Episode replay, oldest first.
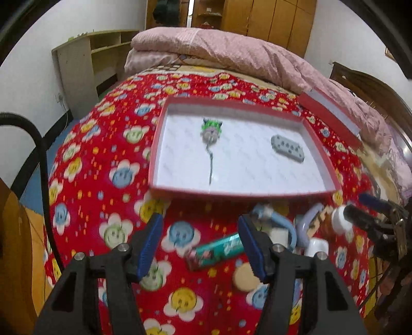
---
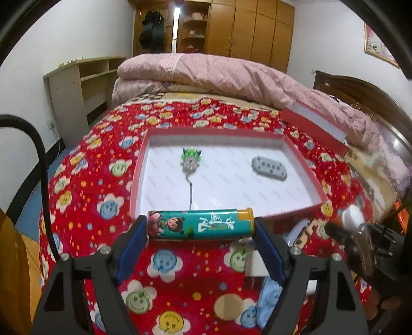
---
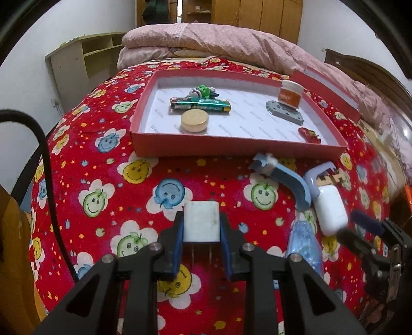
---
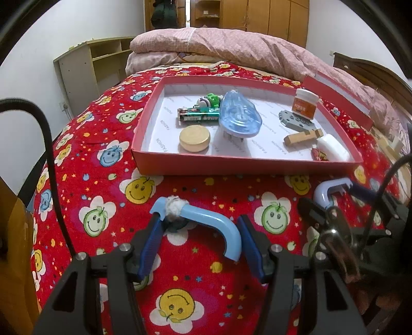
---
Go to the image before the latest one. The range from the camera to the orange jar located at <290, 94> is 199 millimeters.
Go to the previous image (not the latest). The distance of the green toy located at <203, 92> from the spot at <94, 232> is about 214 millimeters.
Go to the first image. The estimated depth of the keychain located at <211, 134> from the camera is 219 millimeters.
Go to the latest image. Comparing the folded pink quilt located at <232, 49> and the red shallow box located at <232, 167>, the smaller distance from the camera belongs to the red shallow box.
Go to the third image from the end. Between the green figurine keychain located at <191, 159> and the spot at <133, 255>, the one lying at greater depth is the green figurine keychain located at <191, 159>.
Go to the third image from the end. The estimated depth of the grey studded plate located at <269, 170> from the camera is 251 millimeters.
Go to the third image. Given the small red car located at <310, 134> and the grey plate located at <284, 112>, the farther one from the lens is the grey plate.
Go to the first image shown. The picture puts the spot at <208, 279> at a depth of 137 millimeters.
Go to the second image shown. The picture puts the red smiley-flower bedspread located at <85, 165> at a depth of 218 millimeters.
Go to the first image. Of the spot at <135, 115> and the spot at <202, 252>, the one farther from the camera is the spot at <135, 115>.
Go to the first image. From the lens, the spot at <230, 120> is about 265 millimeters away.
